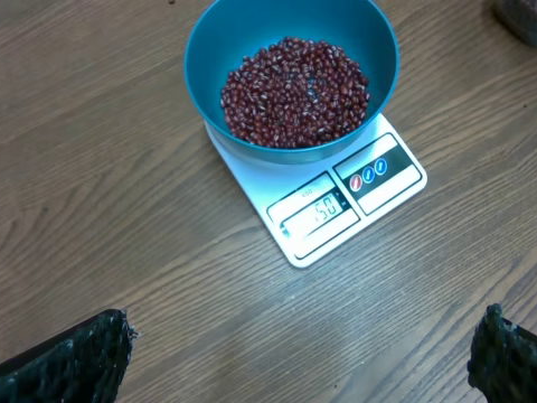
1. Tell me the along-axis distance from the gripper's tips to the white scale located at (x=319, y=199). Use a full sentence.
Depth-wise, along the approach, the white scale located at (x=319, y=199) lies in front of the fingers by 22.9 centimeters.
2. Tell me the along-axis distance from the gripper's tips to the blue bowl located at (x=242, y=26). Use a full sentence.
Depth-wise, along the approach, the blue bowl located at (x=242, y=26) lies in front of the fingers by 29.6 centimeters.
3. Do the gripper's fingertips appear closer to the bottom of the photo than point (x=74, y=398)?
No.
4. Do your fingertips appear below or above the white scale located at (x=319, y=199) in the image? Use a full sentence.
The fingertips appear below the white scale located at (x=319, y=199) in the image.
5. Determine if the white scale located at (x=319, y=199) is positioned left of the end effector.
No.
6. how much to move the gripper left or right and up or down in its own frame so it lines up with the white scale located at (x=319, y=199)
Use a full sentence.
The in-plane displacement from the gripper axis to the white scale located at (x=319, y=199) amounts to 1.2 centimeters to the right and 7.2 centimeters down.
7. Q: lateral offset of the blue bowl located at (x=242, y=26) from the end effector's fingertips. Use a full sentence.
Lining my fingers up with the blue bowl located at (x=242, y=26) takes a sideways move of 5.9 centimeters to the left.
